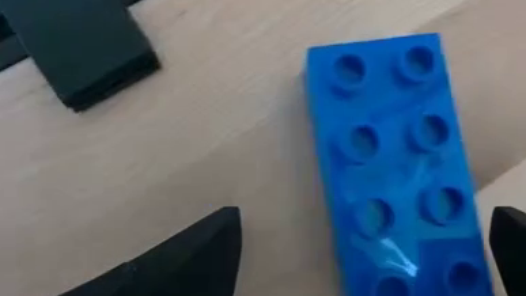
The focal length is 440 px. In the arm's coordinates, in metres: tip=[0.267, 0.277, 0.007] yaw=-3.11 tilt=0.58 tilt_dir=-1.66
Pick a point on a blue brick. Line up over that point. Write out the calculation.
Blue brick: at (400, 179)
Spot straight below the gripper: (365, 221)
Offset right in the image ≈ 0.003 m
Offset up in the image ≈ 0.007 m
Image right, in the arm's axes = (cos(yaw), sin(yaw)) = (cos(-3.11), sin(-3.11)) = (-1.000, -0.032)
Image up, in the arm's axes = (-sin(yaw), cos(yaw)) = (0.032, -1.000)
Move = offset right · image right + offset up · image up = 0.003 · (-1.000, -0.032) + 0.007 · (0.032, -1.000) = (-0.003, -0.007) m
New position = tip + move = (0.267, 0.277) + (-0.003, -0.007) = (0.264, 0.270) m
Length of the move = √((-0.003)² + (-0.007)²) = 0.008 m
Already lined up (within 0.02 m)? 0.008 < 0.02, so yes
